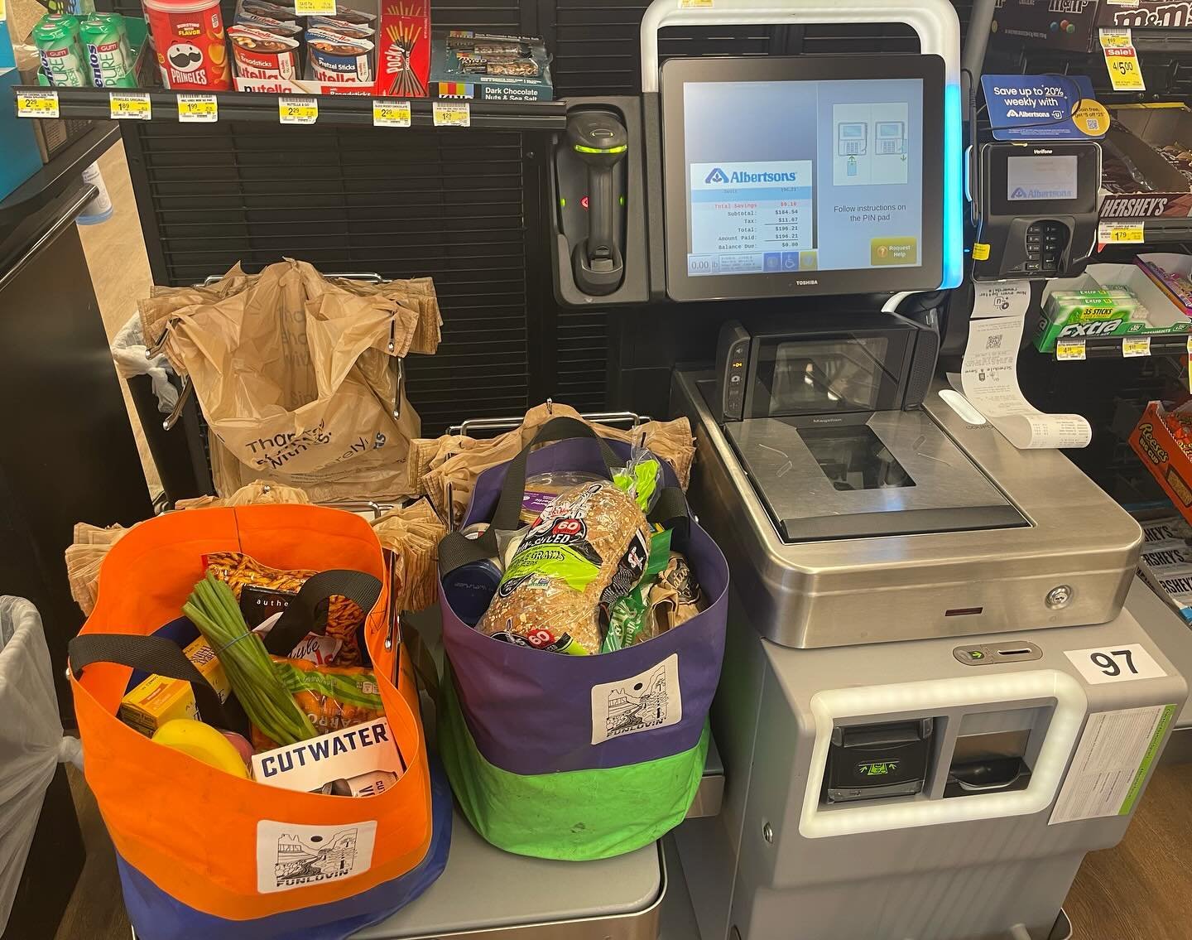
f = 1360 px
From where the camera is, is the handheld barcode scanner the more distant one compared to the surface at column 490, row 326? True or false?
false
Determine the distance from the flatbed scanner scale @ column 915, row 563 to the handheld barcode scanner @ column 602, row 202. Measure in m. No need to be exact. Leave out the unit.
0.5
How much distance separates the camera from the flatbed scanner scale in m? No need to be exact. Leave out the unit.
1.5
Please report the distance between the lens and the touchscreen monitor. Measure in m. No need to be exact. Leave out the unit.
1.6
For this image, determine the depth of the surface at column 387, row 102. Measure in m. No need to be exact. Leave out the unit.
1.6
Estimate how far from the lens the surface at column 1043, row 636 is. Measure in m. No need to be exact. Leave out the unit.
1.6
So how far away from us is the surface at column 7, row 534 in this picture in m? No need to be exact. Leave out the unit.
1.7
